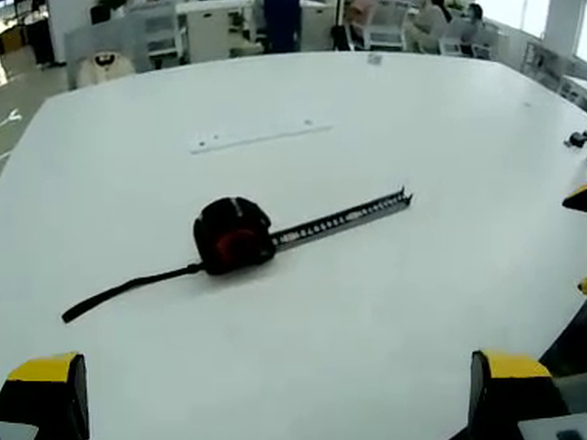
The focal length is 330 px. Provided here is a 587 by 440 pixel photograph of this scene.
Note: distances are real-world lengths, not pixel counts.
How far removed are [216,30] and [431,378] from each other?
328.4 cm

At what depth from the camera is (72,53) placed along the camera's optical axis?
3.977ft

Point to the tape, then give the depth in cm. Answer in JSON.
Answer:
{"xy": [233, 234], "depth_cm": 34.3}

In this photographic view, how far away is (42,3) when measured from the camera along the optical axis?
3.346 meters

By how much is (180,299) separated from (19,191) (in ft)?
1.437

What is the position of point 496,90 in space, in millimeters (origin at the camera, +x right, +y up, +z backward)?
(809, 498, -1047)

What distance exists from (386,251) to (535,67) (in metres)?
5.192

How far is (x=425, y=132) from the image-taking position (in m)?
0.689

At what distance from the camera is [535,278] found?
381 mm

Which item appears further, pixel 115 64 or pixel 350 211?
pixel 115 64

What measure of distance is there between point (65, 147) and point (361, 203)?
0.625 metres

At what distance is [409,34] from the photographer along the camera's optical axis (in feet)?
10.099

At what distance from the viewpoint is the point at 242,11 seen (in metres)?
2.938

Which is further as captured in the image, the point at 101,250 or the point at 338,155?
the point at 338,155

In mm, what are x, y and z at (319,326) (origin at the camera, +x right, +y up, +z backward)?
(28, -113, -337)

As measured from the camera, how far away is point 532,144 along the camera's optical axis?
2.326ft

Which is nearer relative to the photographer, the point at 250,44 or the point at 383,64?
the point at 383,64

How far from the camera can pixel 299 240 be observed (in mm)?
420
